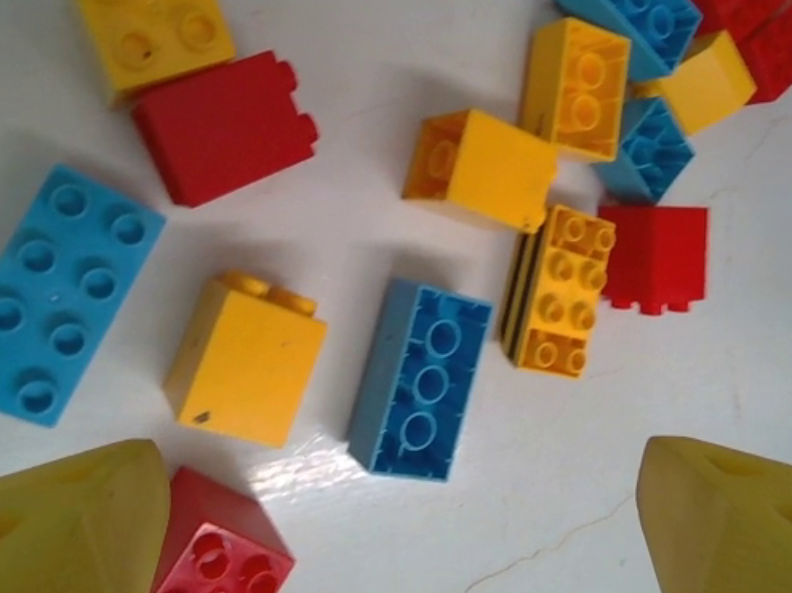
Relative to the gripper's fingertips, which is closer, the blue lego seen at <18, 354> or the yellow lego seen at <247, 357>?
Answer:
the yellow lego
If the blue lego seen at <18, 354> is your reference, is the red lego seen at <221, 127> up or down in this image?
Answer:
up
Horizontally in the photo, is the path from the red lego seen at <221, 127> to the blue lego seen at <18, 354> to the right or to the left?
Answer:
left
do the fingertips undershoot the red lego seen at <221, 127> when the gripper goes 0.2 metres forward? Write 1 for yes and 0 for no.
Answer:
0
